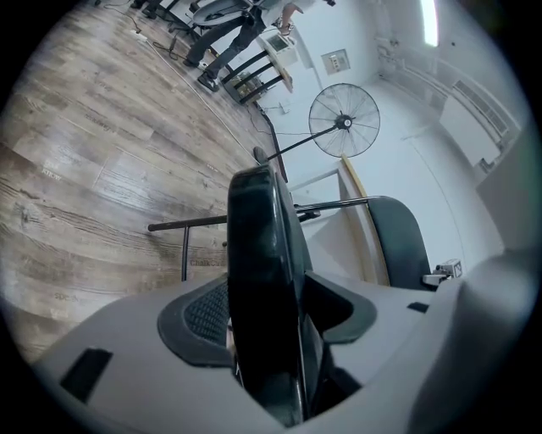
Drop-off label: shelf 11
Operator: So which is further, the spot at pixel (296, 181) or the standing fan located at (343, 121)?
Robot: Looking at the spot at pixel (296, 181) and the standing fan located at (343, 121), the one further back is the standing fan located at (343, 121).
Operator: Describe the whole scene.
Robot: The view is tilted and rounded by a wide-angle lens, with parts of a gripper filling the bottom. Wood-look flooring covers the left side, while white walls and a bright ceiling light are on the right. A dark chair is near the middle, and people are partly visible at the top.
Operator: Checking: how far is the spot at pixel (272, 103) from my camera right now? No need to be exact.
Robot: The scene depth at the spot at pixel (272, 103) is 238 cm.
Operator: What's the z-distance of the spot at pixel (381, 265) from the camera? No need to be exact.
Robot: From where the picture was taken, the spot at pixel (381, 265) is about 45 cm away.
Operator: What's the spatial distance between the standing fan located at (343, 121) and the spot at pixel (272, 103)? No need to be exact.
Robot: The spot at pixel (272, 103) lies at a distance from the standing fan located at (343, 121) of about 216 cm.
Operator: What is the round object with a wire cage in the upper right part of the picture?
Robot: It is a large fan on a stand.
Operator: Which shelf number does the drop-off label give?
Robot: Shelf 11
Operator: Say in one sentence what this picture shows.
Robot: A tilted wide-angle view from a gripper shows a room with a wood-look floor, white walls, a dark chair, a large fan and people's legs near the top.
